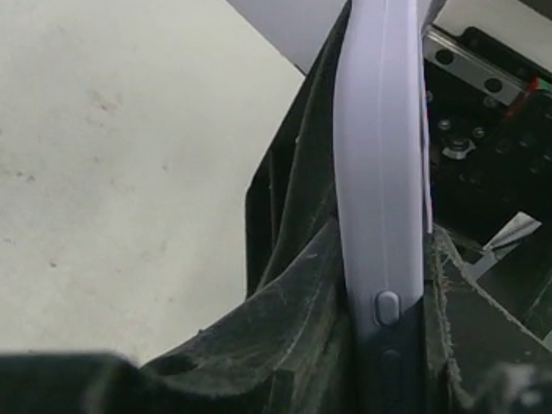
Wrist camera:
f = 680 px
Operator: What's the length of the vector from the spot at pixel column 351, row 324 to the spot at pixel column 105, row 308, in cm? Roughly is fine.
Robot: ~41 cm
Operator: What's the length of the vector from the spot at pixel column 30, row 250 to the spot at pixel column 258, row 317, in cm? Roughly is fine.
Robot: ~41 cm
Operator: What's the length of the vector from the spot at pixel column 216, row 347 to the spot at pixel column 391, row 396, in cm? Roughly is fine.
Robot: ~4 cm
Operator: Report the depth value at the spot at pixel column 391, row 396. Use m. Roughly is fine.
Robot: Its depth is about 0.11 m.
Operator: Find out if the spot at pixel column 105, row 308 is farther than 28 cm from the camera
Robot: Yes
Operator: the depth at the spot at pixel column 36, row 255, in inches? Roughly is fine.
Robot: Its depth is about 19 in.
